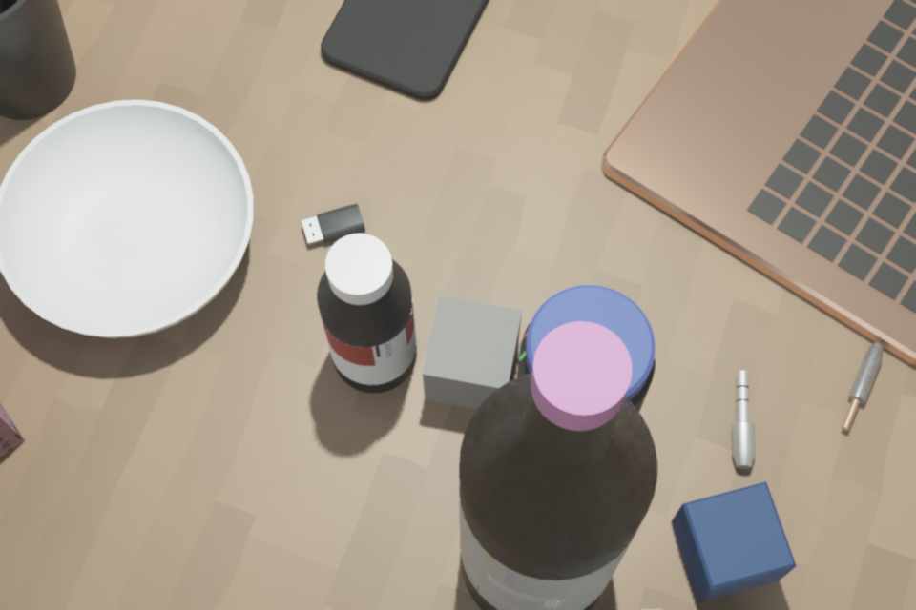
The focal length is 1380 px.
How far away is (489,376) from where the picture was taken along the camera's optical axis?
69.0cm

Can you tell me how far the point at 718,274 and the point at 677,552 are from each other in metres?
0.156

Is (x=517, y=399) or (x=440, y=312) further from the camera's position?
(x=440, y=312)

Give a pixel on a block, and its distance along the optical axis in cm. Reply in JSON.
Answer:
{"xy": [732, 541], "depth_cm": 66.0}

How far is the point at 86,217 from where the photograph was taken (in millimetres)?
766

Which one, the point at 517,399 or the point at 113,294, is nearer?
the point at 517,399

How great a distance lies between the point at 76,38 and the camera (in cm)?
81.3

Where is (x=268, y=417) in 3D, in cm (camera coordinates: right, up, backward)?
(-10.0, -6.0, -72.8)

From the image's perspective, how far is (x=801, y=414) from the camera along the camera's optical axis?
2.386 feet

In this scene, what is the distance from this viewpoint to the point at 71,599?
2.276 ft

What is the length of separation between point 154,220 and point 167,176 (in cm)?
2.7

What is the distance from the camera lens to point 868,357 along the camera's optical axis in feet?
2.393

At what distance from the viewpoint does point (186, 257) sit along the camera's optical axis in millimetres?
757

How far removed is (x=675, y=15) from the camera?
81.7cm

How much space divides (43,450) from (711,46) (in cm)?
43.3

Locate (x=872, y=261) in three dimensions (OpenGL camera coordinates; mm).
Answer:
(224, 23, -745)

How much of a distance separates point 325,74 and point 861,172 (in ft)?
1.014

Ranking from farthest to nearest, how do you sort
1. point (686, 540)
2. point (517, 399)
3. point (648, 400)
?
1. point (648, 400)
2. point (686, 540)
3. point (517, 399)
